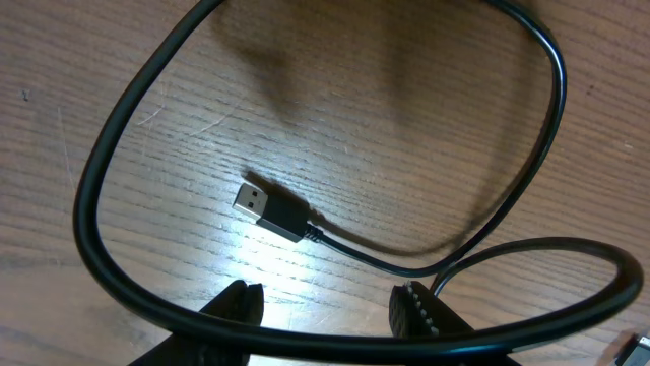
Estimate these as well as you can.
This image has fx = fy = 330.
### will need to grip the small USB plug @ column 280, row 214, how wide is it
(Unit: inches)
roughly 0.6 inches

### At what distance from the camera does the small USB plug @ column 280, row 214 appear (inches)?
Roughly 5.7 inches.

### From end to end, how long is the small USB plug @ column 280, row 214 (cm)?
It's 3.5 centimeters long.

